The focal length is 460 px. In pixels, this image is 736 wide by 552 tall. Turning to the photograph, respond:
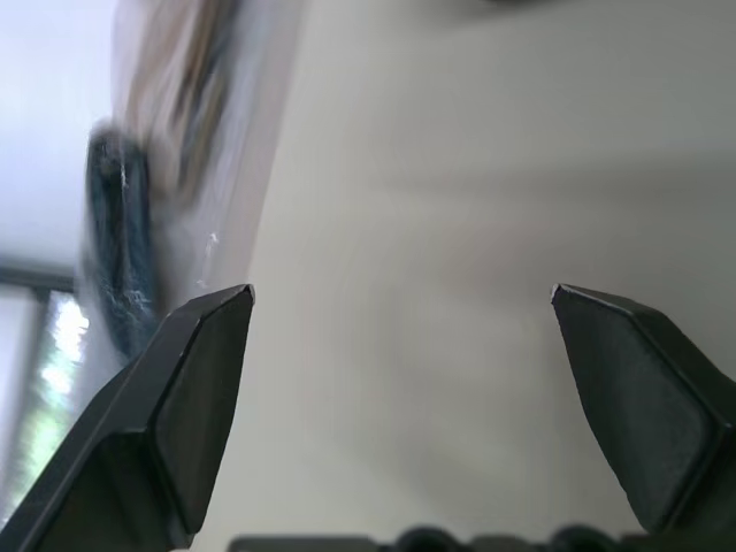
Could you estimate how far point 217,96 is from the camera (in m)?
0.317

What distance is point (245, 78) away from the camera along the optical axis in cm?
30.6

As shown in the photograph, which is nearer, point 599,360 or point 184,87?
point 599,360

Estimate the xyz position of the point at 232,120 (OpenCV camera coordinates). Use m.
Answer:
(-0.094, -0.109, 0.313)

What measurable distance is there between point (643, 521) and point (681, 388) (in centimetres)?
2.4

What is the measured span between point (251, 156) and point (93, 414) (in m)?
0.254

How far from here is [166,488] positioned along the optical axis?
2.45 inches

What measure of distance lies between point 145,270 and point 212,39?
0.558 feet

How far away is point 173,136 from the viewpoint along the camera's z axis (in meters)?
0.338

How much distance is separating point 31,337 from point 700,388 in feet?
2.735

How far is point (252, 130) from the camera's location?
0.968 feet

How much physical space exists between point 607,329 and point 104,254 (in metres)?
0.328

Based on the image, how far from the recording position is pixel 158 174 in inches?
13.35

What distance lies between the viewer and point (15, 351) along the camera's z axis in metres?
0.679

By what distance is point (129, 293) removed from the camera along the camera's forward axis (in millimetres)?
304

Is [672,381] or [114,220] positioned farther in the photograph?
[114,220]

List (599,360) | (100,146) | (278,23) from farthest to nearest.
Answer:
(100,146) > (278,23) > (599,360)

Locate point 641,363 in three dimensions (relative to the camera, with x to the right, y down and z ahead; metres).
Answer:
(0.043, 0.014, 0.071)

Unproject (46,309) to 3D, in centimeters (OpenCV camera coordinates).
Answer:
(-48.6, 4.9, 67.7)

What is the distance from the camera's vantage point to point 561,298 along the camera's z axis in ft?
0.326

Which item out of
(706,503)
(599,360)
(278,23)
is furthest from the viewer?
(278,23)

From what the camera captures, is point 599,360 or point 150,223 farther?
point 150,223
